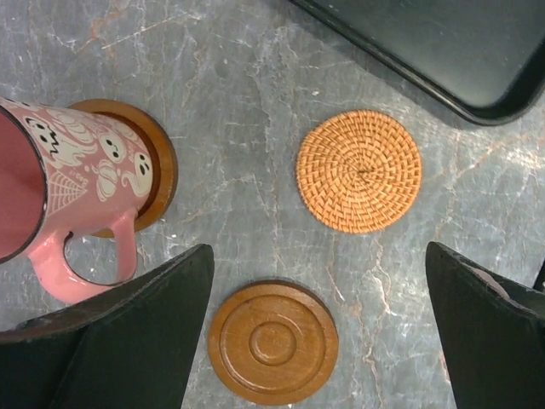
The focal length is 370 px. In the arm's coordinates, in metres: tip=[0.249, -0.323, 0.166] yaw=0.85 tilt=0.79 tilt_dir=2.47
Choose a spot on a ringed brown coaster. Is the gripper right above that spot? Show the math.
Ringed brown coaster: pixel (272, 342)
Where the gripper would land: (327, 212)
Offset right in the image ≈ -0.047 m
Offset up in the image ≈ -0.112 m
Image right, in the arm's axes = (cos(yaw), sin(yaw)) = (cos(0.85), sin(0.85)) = (0.660, 0.751)
Image up, in the arm's axes = (-sin(yaw), cos(yaw)) = (-0.751, 0.660)
Move = offset right × image right + offset up × image up = -0.047 × (0.660, 0.751) + (-0.112) × (-0.751, 0.660) = (0.053, -0.109) m
New position = tip + move = (0.249, -0.323) + (0.053, -0.109) = (0.302, -0.432) m
Distance to move = √(0.053² + (-0.109)²) = 0.121 m
Lined up (within 0.02 m)? 0.121 ≥ 0.02, so no
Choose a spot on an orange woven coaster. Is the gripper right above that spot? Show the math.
Orange woven coaster: pixel (358, 170)
Where the gripper would land: (327, 212)
Offset right in the image ≈ 0.025 m
Offset up in the image ≈ 0.032 m
Image right, in the arm's axes = (cos(yaw), sin(yaw)) = (cos(0.85), sin(0.85)) = (0.660, 0.751)
Image up, in the arm's axes = (-sin(yaw), cos(yaw)) = (-0.751, 0.660)
Move = offset right × image right + offset up × image up = 0.025 × (0.660, 0.751) + 0.032 × (-0.751, 0.660) = (-0.008, 0.040) m
New position = tip + move = (0.249, -0.323) + (-0.008, 0.040) = (0.241, -0.283) m
Distance to move = √((-0.008)² + 0.040²) = 0.041 m
Lined up (within 0.02 m)? 0.041 ≥ 0.02, so no
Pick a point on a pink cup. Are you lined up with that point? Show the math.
Pink cup: pixel (31, 179)
Where the gripper would land: (327, 212)
Offset right in the image ≈ -0.175 m
Offset up in the image ≈ 0.029 m
Image right, in the arm's axes = (cos(yaw), sin(yaw)) = (cos(0.85), sin(0.85)) = (0.660, 0.751)
Image up, in the arm's axes = (-sin(yaw), cos(yaw)) = (-0.751, 0.660)
Move = offset right × image right + offset up × image up = -0.175 × (0.660, 0.751) + 0.029 × (-0.751, 0.660) = (-0.137, -0.112) m
New position = tip + move = (0.249, -0.323) + (-0.137, -0.112) = (0.112, -0.435) m
Distance to move = √((-0.137)² + (-0.112)²) = 0.177 m
Lined up (within 0.02 m)? 0.177 ≥ 0.02, so no
